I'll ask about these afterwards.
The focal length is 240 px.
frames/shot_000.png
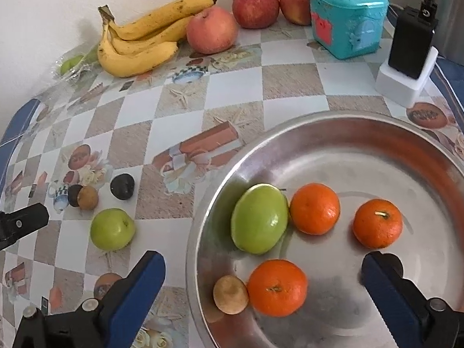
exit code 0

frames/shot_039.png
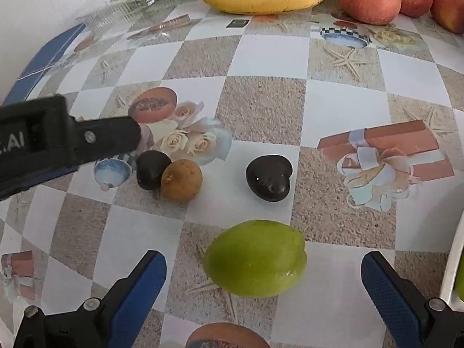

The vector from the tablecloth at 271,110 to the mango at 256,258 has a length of eleven centimetres.
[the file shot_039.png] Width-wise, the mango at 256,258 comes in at five centimetres.
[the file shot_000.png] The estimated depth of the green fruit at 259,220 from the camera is sixteen centimetres.
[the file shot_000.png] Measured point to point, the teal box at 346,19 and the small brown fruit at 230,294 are twenty-eight centimetres apart.
